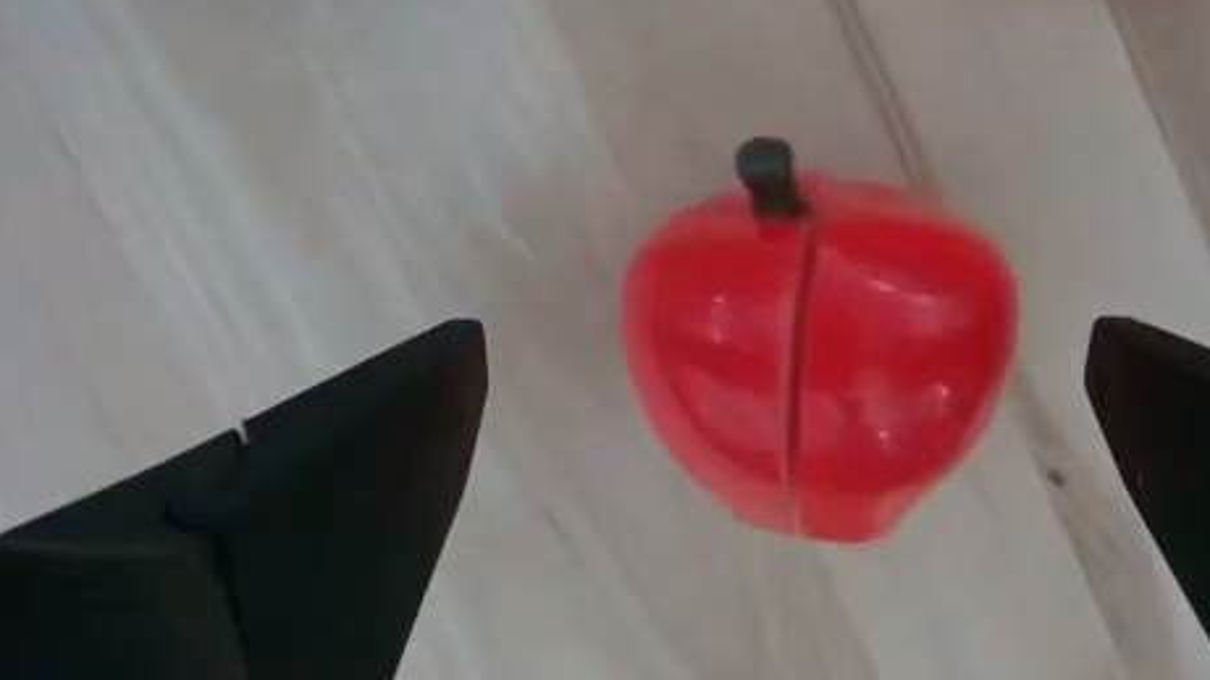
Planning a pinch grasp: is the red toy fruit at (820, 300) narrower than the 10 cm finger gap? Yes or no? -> Yes
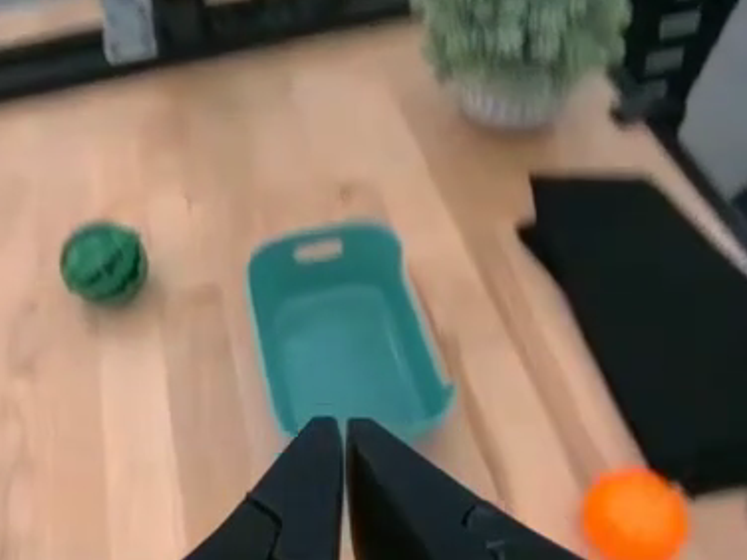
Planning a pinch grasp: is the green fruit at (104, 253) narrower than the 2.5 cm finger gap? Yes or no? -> No
